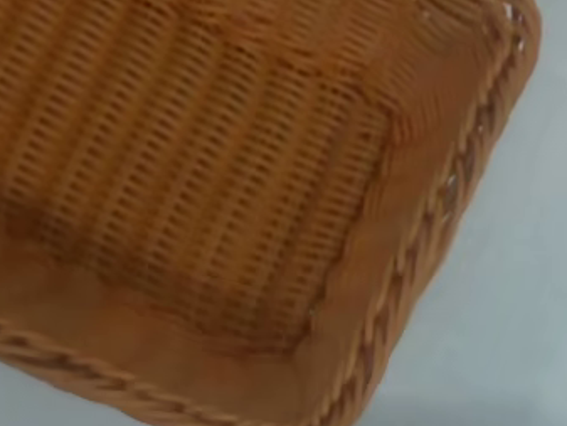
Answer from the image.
<question>Range to the spot at (335, 209), in centimetres? Digits only.</question>
<answer>42.6</answer>
<question>camera to the spot at (9, 140) longer than camera to the spot at (505, 14)?</question>
<answer>Yes</answer>
<question>What depth would a depth sensor at the camera report for the spot at (246, 226), in centimetres? Digits only.</question>
<answer>42.4</answer>
<question>Let me know the depth of the spot at (216, 118). In centimetres, please. Digits only.</question>
<answer>43.6</answer>
<question>Work out how far the spot at (100, 81) is from the camera's viewpoint. In centimetres, please. Digits only.</question>
<answer>44.1</answer>
<question>How much distance separates the camera from the spot at (29, 192), in centimetres? Digits only.</question>
<answer>43.1</answer>
